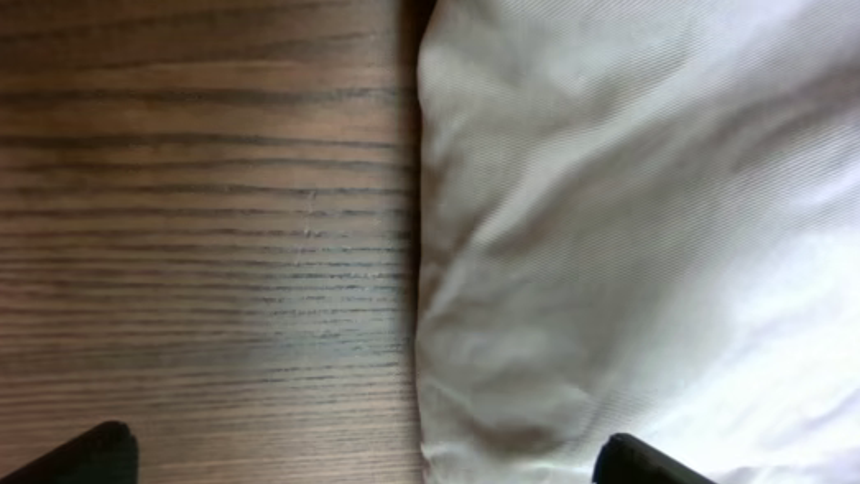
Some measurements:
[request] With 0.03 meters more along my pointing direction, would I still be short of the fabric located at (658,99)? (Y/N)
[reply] Y
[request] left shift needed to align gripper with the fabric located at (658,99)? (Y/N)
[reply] N
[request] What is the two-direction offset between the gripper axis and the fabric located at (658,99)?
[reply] 0.070 meters to the right / 0.052 meters up
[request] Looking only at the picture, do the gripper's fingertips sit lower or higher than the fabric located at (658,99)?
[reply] lower
